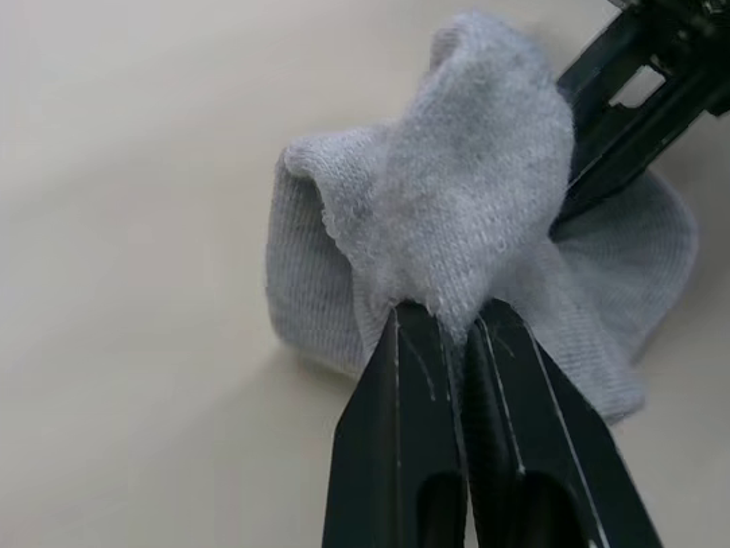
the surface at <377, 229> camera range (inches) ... 3.7
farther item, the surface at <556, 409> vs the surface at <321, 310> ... surface at <321, 310>
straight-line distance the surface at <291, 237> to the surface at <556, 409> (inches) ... 2.8
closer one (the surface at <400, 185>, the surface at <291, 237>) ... surface at <400, 185>
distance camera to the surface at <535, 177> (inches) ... 3.5
